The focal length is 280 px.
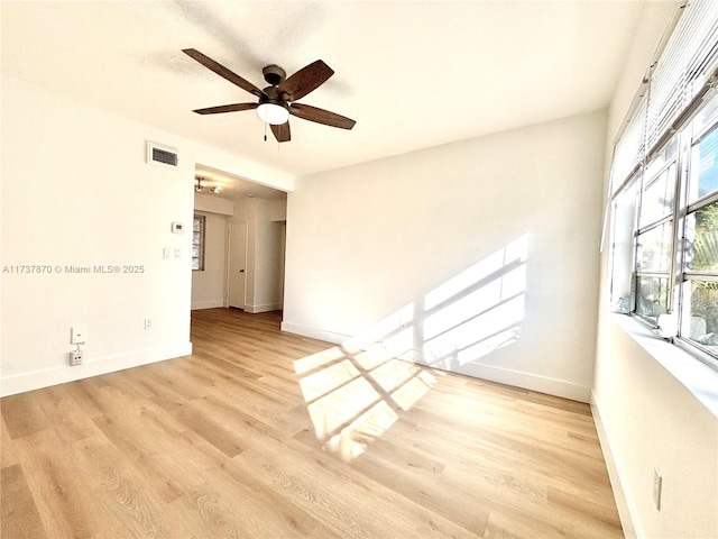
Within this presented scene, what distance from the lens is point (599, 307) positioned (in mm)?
2367

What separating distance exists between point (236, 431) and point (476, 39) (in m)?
2.96

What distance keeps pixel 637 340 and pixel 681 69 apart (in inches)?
44.2

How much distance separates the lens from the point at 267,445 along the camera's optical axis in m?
1.78

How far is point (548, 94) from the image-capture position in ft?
7.35

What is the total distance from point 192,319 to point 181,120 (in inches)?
149

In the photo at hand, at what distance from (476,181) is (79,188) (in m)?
3.89

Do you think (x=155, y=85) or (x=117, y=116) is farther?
(x=117, y=116)

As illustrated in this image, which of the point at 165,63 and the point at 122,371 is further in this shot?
the point at 122,371

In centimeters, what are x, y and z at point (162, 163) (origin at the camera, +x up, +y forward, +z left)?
(119, 313, 221)

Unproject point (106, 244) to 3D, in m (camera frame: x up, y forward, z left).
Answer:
(0.25, 2.79, 2.53)

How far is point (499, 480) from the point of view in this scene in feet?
5.10

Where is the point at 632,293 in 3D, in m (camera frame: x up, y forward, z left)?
(-0.16, 1.90, -1.86)

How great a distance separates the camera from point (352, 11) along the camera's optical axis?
1545 mm

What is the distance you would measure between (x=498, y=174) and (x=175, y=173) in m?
3.61

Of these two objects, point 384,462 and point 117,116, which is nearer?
point 384,462

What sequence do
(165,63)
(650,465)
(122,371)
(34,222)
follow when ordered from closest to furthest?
(650,465)
(165,63)
(34,222)
(122,371)

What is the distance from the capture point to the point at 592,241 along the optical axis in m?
2.46

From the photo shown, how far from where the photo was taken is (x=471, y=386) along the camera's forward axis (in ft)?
9.02

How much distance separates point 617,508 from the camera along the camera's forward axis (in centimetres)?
137

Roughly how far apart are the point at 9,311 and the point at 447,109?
408 centimetres

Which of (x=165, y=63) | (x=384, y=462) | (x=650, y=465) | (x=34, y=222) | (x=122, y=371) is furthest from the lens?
(x=122, y=371)

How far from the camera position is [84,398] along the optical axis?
90.9 inches
